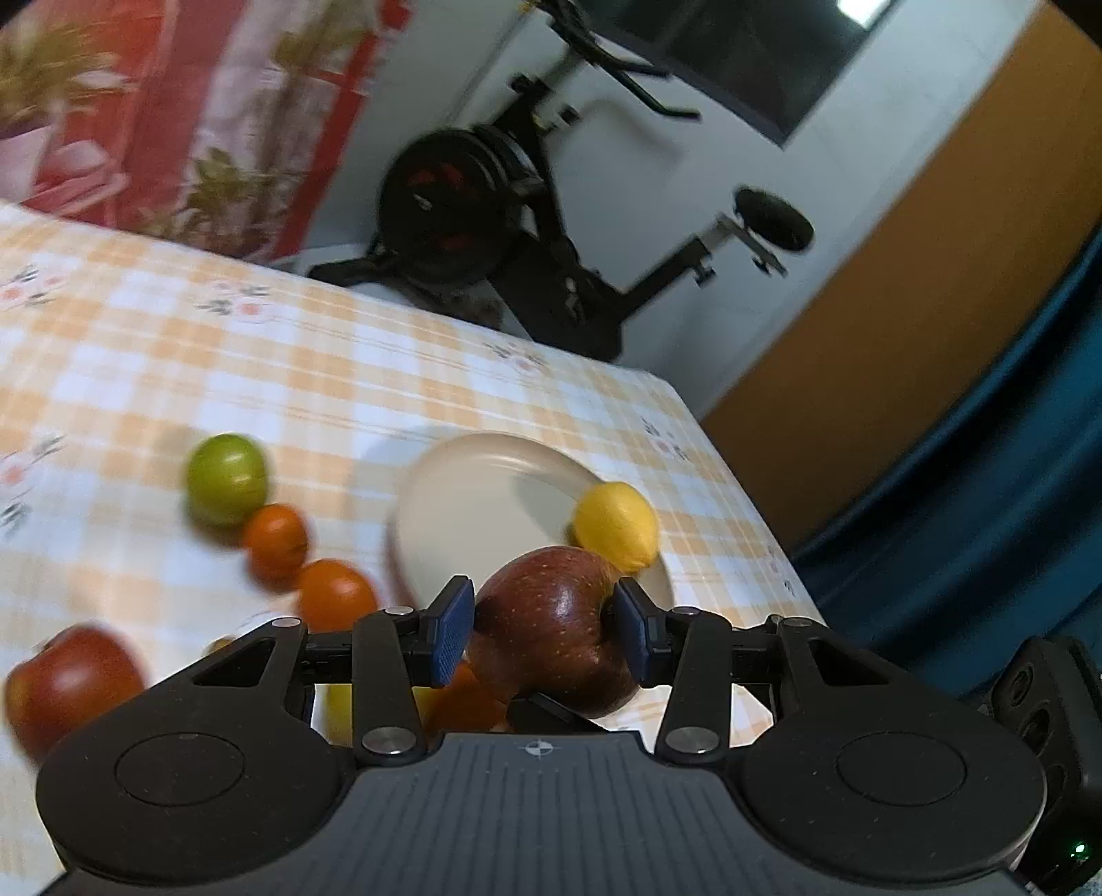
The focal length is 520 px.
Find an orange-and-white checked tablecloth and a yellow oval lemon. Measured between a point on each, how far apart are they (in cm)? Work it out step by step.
Orange-and-white checked tablecloth: at (207, 359), depth ~ 28.8 cm
Yellow oval lemon: at (615, 526), depth ~ 32.6 cm
Gap in the image plane ~ 29.2 cm
Depth gap = 32.6 - 28.8 = 3.8 cm
Distance = sqrt(gap in the image plane**2 + depth gap**2) = sqrt(29.2**2 + 3.8**2) = 29.4 cm
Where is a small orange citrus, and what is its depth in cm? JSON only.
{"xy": [276, 540], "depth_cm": 21.1}
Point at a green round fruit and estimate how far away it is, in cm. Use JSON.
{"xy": [226, 477], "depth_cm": 20.6}
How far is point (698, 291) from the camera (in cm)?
133.4
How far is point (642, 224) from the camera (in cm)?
131.3
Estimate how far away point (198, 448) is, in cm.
20.6
